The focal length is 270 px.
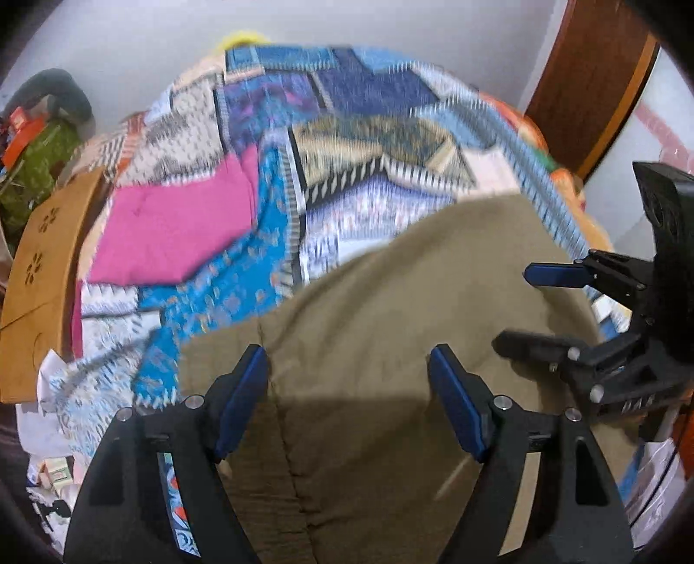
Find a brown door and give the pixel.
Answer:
(594, 83)

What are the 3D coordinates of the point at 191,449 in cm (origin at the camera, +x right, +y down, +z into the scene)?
(-4.0, 4.3, 4.9)

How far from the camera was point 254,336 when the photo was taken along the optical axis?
0.420 feet

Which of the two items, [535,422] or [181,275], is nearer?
[535,422]

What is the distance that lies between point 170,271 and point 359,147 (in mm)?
242

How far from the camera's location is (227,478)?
0.088 m

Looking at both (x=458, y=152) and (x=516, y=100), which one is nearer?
(x=458, y=152)

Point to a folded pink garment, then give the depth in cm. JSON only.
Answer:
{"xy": [174, 226], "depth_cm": 27.1}

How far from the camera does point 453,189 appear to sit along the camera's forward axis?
0.892 feet

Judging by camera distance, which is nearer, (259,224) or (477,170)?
(259,224)

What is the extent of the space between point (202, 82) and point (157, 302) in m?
0.452

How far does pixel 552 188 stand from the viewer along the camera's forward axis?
0.320 metres

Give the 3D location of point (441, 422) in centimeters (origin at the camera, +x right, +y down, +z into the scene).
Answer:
(4.4, 6.7, 10.9)

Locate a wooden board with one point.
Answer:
(48, 256)

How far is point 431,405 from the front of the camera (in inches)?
4.52

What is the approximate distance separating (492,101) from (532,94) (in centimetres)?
192.9

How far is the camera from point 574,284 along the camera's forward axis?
0.459 feet

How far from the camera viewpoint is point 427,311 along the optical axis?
0.149 metres

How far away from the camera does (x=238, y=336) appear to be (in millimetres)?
127

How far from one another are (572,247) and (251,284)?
15.82 inches

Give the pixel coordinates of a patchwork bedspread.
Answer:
(347,113)
